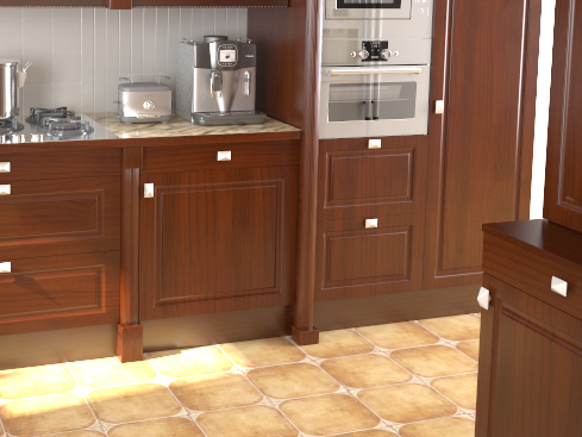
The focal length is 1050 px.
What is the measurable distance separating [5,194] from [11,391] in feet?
2.13

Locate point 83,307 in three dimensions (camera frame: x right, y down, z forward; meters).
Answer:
(-0.73, 0.31, 3.76)

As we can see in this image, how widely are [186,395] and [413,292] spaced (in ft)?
3.84

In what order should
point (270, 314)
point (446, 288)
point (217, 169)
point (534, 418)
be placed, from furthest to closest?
point (446, 288), point (270, 314), point (217, 169), point (534, 418)

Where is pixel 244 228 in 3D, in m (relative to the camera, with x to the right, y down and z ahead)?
(-0.17, 0.03, 3.93)

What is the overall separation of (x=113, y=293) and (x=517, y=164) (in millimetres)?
1740

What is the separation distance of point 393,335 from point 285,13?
131cm

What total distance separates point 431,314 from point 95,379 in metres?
1.44

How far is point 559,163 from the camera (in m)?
2.65

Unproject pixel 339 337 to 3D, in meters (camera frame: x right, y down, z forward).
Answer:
(0.19, 0.45, 4.14)

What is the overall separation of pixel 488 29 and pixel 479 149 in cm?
48

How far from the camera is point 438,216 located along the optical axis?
4271 mm

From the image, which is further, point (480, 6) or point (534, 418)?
point (480, 6)

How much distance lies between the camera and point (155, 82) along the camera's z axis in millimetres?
3960

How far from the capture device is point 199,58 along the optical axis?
3929 mm

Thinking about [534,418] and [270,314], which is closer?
[534,418]

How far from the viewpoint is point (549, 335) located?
2.49m

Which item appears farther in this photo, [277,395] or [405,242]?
[405,242]

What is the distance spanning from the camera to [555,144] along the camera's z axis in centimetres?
266

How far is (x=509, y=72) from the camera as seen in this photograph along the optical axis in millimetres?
4244

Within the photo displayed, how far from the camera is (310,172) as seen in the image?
3906 mm

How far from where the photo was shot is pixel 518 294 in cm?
257

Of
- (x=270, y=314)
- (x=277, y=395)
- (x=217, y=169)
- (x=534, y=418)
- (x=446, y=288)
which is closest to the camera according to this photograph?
(x=534, y=418)
